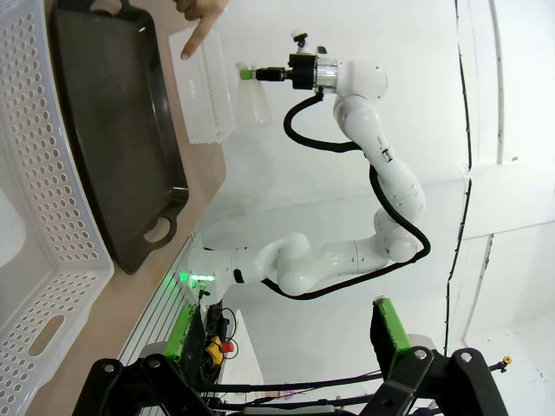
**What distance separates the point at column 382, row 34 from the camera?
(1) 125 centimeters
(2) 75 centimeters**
1

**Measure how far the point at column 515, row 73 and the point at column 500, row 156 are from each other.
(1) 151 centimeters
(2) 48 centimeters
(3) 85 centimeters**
2

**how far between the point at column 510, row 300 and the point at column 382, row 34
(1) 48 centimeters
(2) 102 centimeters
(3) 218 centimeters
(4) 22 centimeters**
3

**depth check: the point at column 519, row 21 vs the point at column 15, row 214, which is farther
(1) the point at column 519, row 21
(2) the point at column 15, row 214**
1

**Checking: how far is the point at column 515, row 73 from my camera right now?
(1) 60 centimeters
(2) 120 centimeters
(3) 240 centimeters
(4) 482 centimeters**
2

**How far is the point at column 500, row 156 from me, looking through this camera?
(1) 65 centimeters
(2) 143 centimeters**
2

